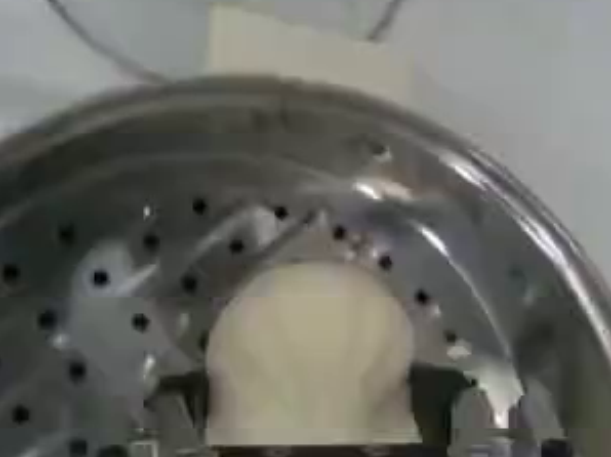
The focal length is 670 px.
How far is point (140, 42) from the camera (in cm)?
43.3
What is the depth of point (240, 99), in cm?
21.4
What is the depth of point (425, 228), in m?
0.269
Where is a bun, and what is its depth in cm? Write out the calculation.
Location: (300, 357)
Opposite edges: (206, 353), (413, 353)
Size in pixels = 413 - 206 = 207 px
True size ~ 6.1 cm
Distance = focal length * true size / size in pixels = 670 * 6.1 / 207 = 19.7 cm
